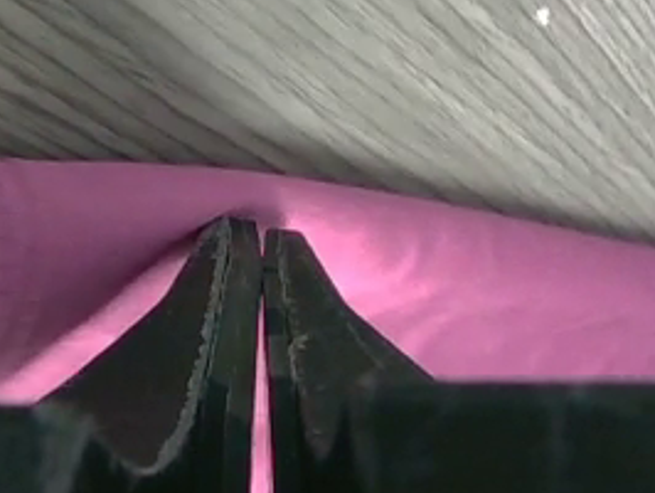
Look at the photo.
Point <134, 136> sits 141 millimetres from the camera.
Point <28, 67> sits 124 millimetres from the camera.
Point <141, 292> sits 149 millimetres from the camera.
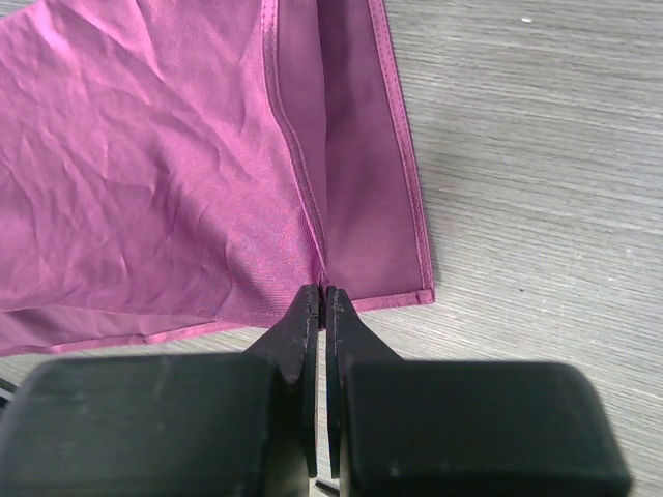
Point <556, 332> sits 223 millimetres from the camera.
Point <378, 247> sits 244 millimetres from the camera.
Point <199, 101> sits 255 millimetres from the camera.
